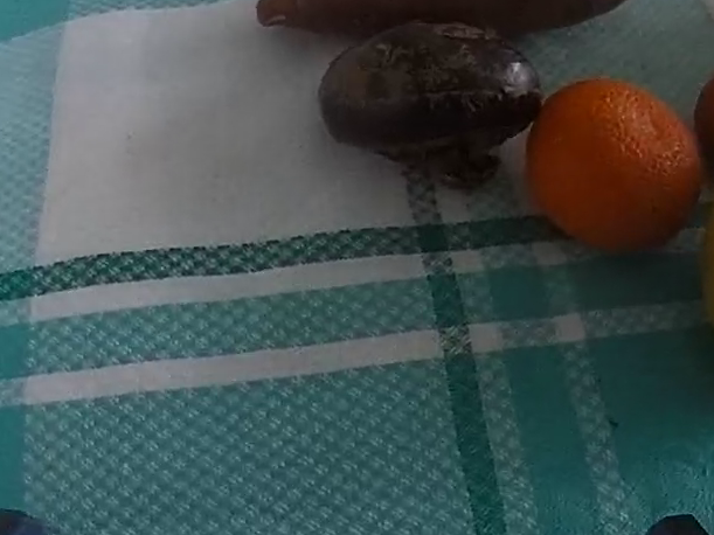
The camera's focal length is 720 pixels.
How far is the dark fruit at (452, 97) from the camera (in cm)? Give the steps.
Actual span ~ 3.9 cm
Edges: (330, 63), (534, 120)
Span in pixels = sqrt((534 - 330)**2 + (120 - 63)**2) = 212 px
Distance = focal length * actual span / span in pixels = 720 * 3.9 / 212 = 13.2 cm
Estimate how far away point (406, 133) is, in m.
0.127
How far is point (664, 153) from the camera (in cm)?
11.8
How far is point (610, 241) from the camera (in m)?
0.125
